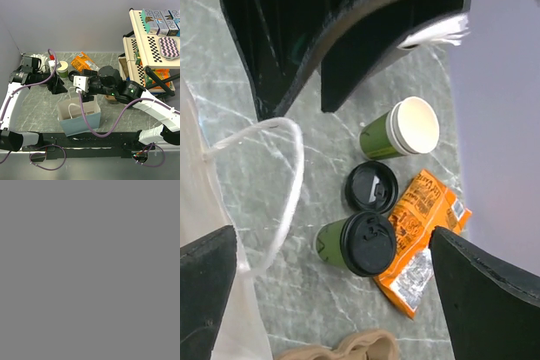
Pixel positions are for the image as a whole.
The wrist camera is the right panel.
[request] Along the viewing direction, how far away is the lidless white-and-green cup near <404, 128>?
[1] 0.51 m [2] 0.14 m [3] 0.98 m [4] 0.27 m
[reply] 1
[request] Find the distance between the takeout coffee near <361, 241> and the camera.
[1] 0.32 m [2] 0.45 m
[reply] 2
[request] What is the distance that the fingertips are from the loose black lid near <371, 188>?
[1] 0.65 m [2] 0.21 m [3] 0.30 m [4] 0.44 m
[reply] 4
